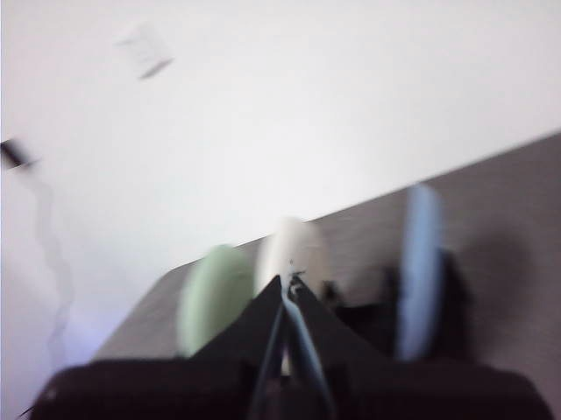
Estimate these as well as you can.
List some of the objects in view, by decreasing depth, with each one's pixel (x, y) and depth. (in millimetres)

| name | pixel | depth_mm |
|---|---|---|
| green plate | [219, 287] | 535 |
| blue plate | [419, 305] | 357 |

